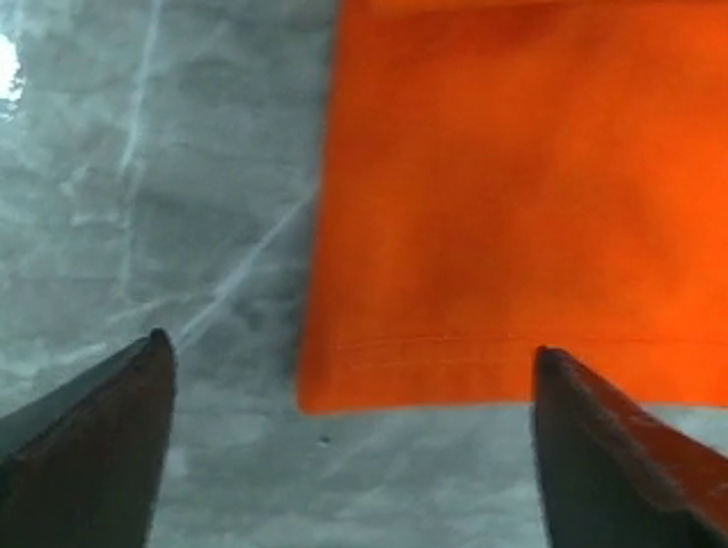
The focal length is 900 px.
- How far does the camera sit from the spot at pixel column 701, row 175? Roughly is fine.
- Depth: 0.20 m.
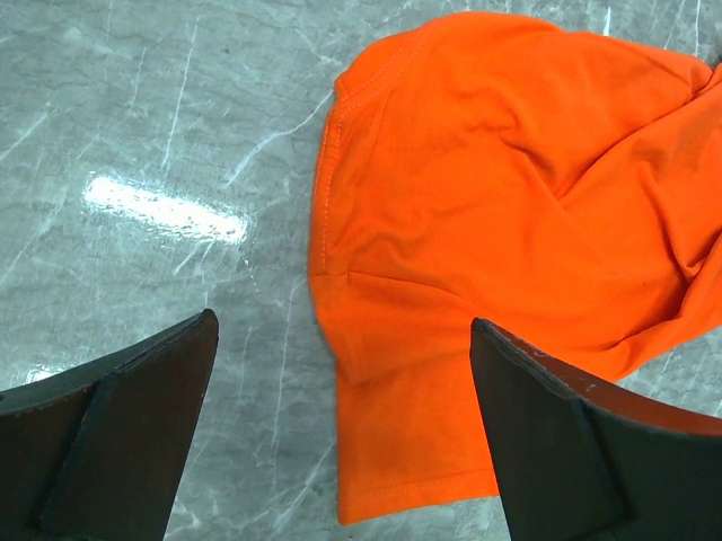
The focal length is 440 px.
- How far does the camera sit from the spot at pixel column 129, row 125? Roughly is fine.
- Depth: 0.24 m.
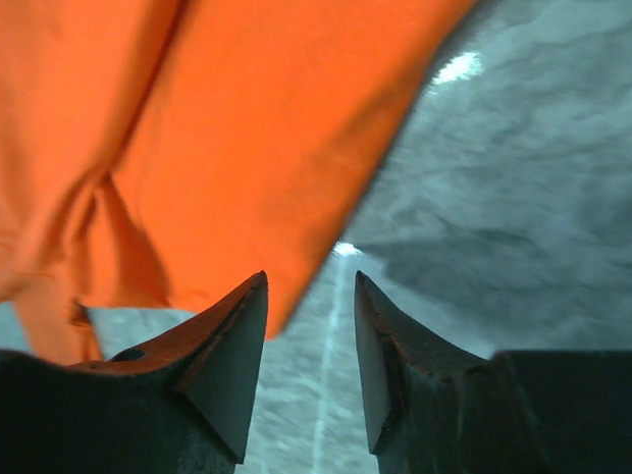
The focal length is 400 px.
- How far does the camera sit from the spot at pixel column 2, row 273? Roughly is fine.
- Depth: 0.37 m.
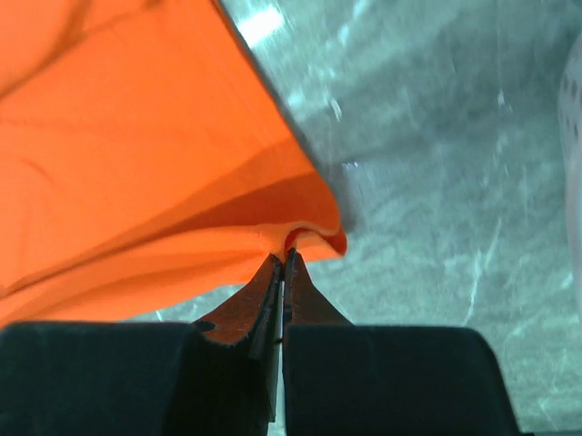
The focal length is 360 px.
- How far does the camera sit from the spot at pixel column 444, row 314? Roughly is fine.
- Depth: 0.22 m.
